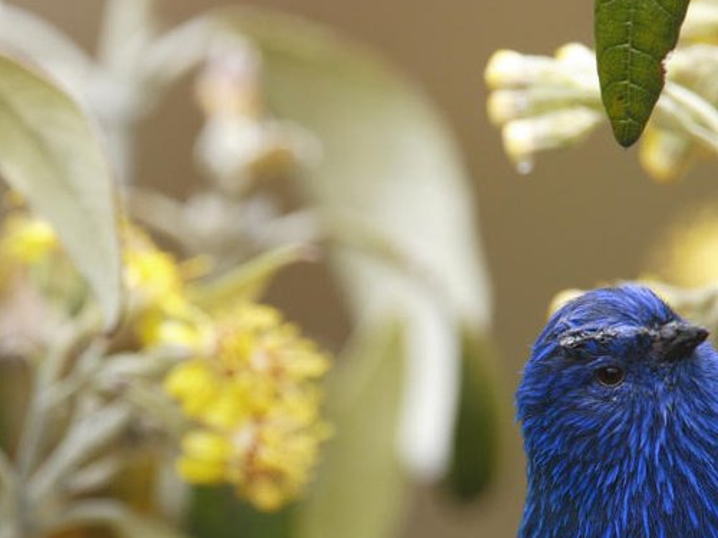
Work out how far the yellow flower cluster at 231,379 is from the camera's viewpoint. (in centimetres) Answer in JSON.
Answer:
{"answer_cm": 42.6}
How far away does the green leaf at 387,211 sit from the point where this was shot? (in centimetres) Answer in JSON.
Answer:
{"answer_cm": 54.5}
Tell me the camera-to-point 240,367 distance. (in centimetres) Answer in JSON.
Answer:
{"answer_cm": 42.6}
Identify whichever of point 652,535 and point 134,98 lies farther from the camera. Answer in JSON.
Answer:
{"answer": "point 134,98"}
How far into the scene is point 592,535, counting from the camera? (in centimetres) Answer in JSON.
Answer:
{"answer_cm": 39.0}
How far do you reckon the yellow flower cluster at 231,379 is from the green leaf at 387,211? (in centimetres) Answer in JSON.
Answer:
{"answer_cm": 13.2}
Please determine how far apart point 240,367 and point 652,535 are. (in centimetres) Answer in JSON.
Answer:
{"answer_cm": 7.8}
